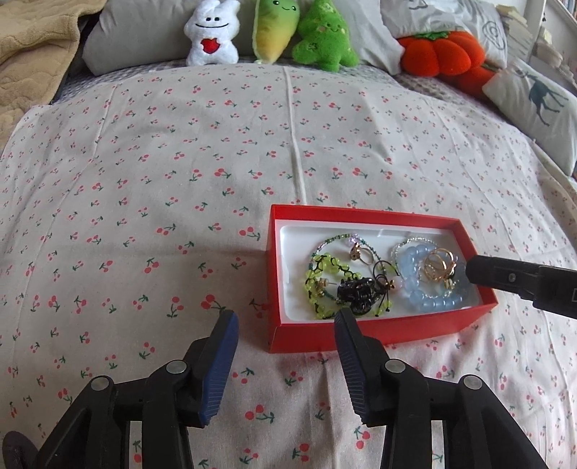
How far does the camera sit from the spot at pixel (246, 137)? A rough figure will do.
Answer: Approx. 33 cm
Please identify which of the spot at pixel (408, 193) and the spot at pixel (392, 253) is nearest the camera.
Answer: The spot at pixel (392, 253)
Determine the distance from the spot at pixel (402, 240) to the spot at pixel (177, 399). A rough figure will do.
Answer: Approx. 21 cm
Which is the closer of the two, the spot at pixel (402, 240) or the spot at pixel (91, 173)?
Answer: The spot at pixel (402, 240)
